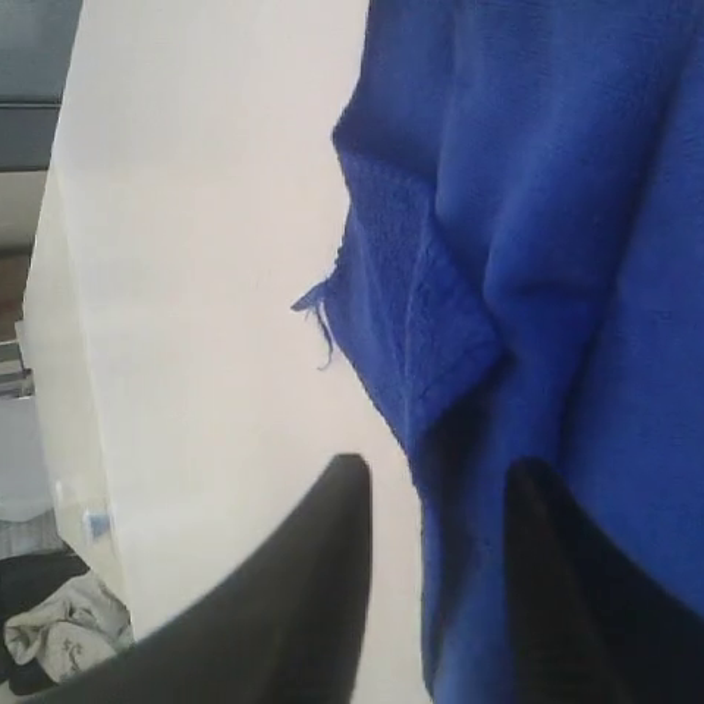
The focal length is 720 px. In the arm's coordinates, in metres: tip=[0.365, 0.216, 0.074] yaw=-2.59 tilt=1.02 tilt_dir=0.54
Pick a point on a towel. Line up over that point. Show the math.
Towel: at (627, 294)
Where the gripper would land: (653, 437)
Offset right in the image ≈ -0.012 m
Offset up in the image ≈ 0.027 m
Image right, in the arm's axes = (cos(yaw), sin(yaw)) = (cos(-2.59), sin(-2.59)) = (-0.852, -0.524)
Image up, in the arm's axes = (-sin(yaw), cos(yaw)) = (0.524, -0.852)
Move = offset right × image right + offset up × image up = -0.012 × (-0.852, -0.524) + 0.027 × (0.524, -0.852) = (0.024, -0.017) m
Goal = tip + move = (0.365, 0.216) + (0.024, -0.017) = (0.389, 0.199) m
Distance to move = √(0.024² + (-0.017)²) = 0.029 m
Lined up before moving (within 0.02 m)? 0.029 ≥ 0.02, so no
